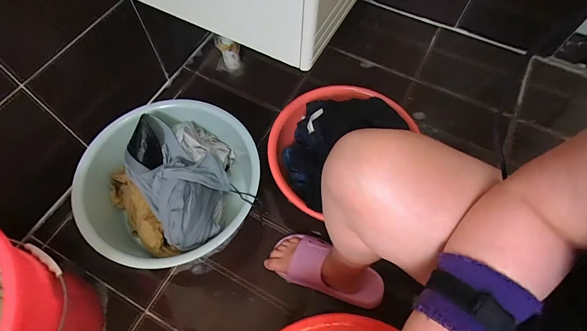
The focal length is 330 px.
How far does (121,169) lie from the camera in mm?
766

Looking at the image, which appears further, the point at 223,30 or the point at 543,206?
the point at 223,30

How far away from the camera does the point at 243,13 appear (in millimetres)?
532

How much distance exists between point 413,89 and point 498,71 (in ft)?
1.32

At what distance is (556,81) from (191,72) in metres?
1.12

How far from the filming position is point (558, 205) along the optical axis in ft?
0.90

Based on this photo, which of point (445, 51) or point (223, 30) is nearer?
point (223, 30)

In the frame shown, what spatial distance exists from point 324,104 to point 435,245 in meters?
0.44

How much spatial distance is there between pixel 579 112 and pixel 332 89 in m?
0.79

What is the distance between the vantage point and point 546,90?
3.217 feet

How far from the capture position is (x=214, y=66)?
1039 millimetres

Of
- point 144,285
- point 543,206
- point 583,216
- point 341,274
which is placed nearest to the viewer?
point 583,216

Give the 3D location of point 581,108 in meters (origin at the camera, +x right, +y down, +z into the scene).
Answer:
(0.878, -0.174, 1.003)

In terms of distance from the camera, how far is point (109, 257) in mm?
627

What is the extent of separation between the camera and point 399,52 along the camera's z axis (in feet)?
3.84

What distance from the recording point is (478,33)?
1134 millimetres

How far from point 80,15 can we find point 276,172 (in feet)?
1.87

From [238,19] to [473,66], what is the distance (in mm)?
907

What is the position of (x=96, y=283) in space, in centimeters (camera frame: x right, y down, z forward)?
(-44.8, 26.9, 74.9)

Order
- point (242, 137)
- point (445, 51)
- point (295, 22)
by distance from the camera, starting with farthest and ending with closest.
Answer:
point (445, 51)
point (242, 137)
point (295, 22)

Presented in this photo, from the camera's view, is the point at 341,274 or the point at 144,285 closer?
the point at 341,274

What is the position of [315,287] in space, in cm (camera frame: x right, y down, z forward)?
(4.9, 27.1, 73.1)

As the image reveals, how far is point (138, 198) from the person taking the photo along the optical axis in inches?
28.76
